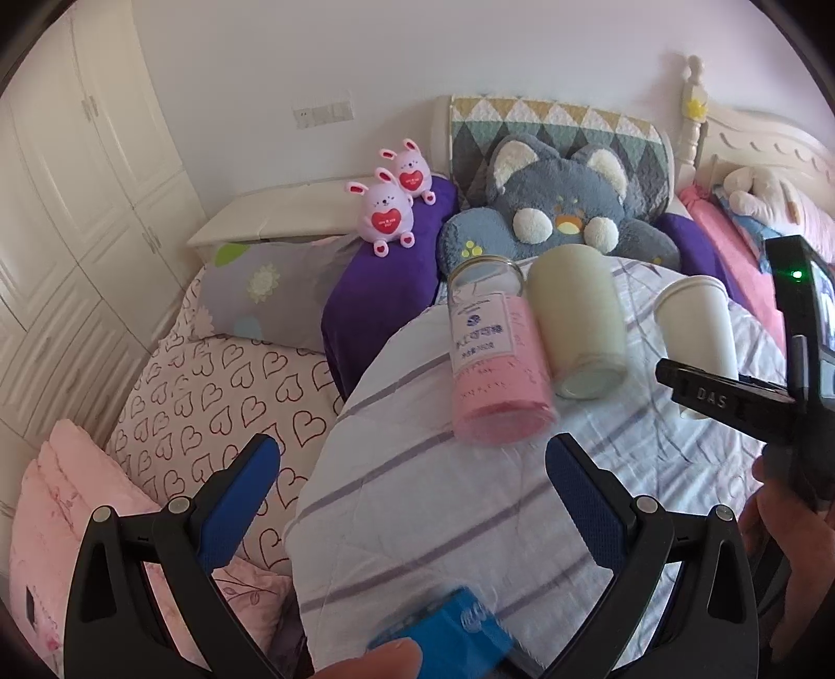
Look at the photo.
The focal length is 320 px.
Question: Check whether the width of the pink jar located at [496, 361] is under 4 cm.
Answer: no

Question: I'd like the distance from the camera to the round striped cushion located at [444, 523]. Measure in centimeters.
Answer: ~18 cm

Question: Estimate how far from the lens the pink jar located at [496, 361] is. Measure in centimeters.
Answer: ~18 cm

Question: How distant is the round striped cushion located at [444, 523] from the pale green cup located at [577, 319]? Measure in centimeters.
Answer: ~16 cm

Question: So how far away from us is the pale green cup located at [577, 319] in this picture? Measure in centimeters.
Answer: ~20 cm

